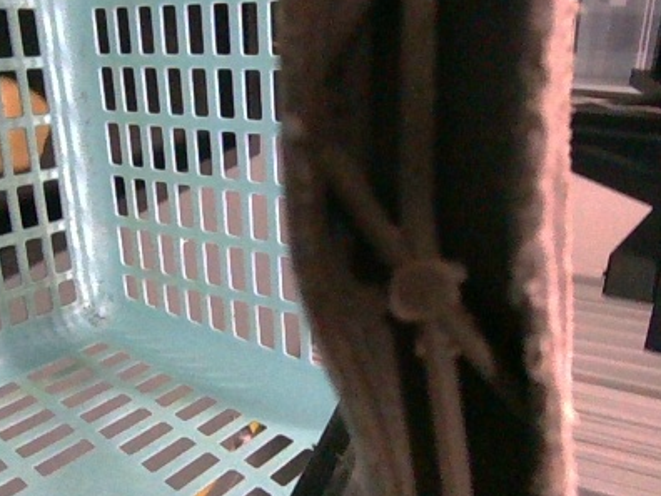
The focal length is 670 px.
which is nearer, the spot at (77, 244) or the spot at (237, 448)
In the comparison between the spot at (77, 244) and the spot at (237, 448), the closer to the camera is the spot at (237, 448).
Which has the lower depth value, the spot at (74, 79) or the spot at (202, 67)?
In the comparison between the spot at (74, 79) and the spot at (202, 67), the closer to the camera is the spot at (202, 67).
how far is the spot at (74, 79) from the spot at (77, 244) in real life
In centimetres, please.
The real-world distance between the spot at (77, 244) and the spot at (74, 79) is approximately 8.5 centimetres.
